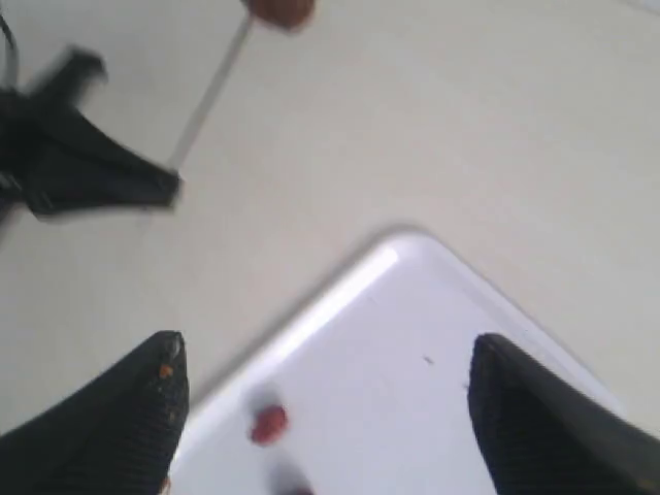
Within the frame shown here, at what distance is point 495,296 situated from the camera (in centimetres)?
32.0

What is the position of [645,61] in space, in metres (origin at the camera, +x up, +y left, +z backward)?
(0.112, -0.216, -0.349)

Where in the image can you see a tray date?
(269, 423)

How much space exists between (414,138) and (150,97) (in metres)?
0.323

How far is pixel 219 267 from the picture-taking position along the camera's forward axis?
1.387 ft

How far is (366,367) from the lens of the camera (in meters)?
0.336

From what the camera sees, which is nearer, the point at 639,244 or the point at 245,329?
the point at 639,244

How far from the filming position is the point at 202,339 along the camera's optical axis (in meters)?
0.398

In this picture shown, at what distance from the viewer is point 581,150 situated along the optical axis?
341 millimetres

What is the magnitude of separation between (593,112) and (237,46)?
0.355 meters

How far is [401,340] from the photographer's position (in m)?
0.334

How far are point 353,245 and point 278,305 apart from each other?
7.2 cm

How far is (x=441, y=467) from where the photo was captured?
296 millimetres

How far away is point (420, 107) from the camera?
0.410m

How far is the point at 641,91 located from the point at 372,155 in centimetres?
18.8

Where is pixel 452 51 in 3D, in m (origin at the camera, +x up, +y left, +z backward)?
(0.145, -0.102, -0.422)

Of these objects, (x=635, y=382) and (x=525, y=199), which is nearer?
(x=635, y=382)

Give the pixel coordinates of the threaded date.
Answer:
(281,11)

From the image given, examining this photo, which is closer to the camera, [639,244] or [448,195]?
[639,244]
